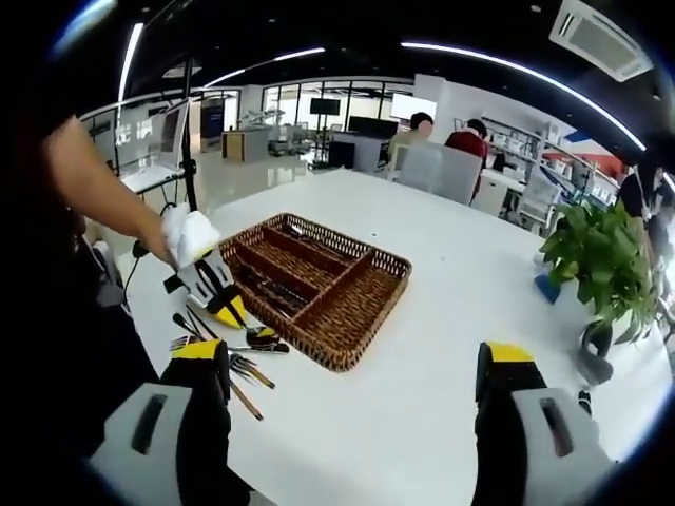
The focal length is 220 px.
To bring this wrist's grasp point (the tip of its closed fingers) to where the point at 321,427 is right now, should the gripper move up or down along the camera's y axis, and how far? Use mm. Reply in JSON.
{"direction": "down", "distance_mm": 162}

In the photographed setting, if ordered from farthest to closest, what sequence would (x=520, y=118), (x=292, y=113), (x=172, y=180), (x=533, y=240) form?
1. (x=292, y=113)
2. (x=520, y=118)
3. (x=533, y=240)
4. (x=172, y=180)

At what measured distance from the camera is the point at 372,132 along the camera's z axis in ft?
15.228

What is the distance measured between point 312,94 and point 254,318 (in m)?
6.475

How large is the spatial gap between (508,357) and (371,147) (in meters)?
4.684

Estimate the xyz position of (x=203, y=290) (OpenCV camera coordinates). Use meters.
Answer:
(-0.213, 0.067, 0.268)

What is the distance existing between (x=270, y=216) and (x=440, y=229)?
55.7cm

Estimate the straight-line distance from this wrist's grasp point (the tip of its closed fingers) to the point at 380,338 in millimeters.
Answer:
235

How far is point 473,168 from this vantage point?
102.2cm

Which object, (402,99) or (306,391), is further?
(402,99)

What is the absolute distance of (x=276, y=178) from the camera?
373.0 centimetres

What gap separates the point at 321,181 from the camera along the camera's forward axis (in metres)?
1.001

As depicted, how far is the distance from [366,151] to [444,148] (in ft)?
11.598

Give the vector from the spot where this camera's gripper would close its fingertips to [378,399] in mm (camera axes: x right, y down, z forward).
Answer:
(27, 150, 115)

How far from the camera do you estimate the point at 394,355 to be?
312 millimetres

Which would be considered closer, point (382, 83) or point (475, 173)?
point (475, 173)

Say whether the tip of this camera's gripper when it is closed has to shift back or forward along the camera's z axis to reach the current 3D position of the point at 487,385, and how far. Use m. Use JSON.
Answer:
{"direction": "back", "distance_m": 0.063}

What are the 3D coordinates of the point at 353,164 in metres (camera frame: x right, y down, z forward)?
(0.095, -1.706, 4.536)

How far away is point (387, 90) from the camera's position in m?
4.825

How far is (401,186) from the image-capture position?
112.7 centimetres

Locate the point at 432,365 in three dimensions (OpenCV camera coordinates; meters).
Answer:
(0.133, 0.191, 0.298)

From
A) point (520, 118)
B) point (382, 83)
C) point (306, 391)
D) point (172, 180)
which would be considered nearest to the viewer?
point (306, 391)

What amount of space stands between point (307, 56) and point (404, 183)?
4.968 m

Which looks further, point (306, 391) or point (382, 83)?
point (382, 83)

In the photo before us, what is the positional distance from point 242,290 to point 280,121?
611.7 centimetres

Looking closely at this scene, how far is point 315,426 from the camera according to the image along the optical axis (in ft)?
0.647

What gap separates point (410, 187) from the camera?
1.226 m
